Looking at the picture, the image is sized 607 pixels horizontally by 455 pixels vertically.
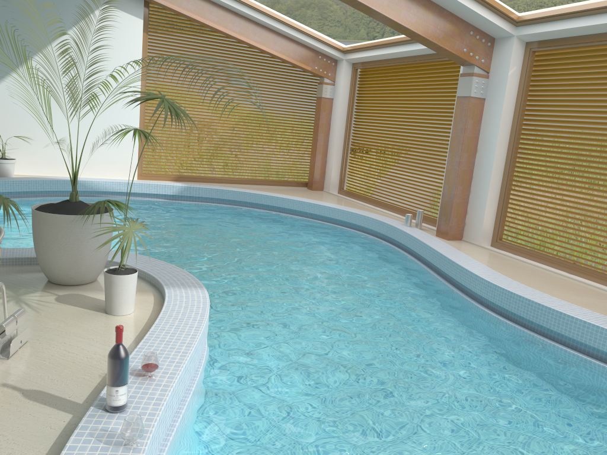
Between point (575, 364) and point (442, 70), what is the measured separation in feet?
21.2

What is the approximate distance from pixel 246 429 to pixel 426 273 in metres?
4.50

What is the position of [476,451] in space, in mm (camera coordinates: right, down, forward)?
(1040, 1346, 3154)

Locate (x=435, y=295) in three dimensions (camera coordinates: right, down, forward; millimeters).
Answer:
(1551, 802, 6155)

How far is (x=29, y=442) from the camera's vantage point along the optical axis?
2.42 m

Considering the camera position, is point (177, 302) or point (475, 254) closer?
point (177, 302)

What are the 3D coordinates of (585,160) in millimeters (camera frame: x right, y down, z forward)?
(3689, -879, 6866)

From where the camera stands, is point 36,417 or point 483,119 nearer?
point 36,417

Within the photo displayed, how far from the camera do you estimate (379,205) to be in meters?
10.9

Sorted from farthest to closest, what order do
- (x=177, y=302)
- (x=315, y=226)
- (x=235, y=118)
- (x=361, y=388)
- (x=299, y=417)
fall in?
(x=235, y=118)
(x=315, y=226)
(x=177, y=302)
(x=361, y=388)
(x=299, y=417)

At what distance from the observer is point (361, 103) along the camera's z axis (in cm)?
1208

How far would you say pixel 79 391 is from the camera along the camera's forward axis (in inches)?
114

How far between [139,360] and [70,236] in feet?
5.41

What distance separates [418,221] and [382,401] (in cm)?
559

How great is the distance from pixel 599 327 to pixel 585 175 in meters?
10.4

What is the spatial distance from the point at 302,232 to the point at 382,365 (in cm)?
492

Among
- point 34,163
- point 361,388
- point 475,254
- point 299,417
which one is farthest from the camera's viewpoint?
point 34,163

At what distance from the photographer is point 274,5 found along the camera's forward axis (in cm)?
1742

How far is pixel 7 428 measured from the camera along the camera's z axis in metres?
2.51

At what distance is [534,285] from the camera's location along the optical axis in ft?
19.9

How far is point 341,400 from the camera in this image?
3.58m

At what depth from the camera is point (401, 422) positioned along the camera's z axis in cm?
339

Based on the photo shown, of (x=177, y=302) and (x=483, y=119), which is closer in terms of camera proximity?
(x=177, y=302)
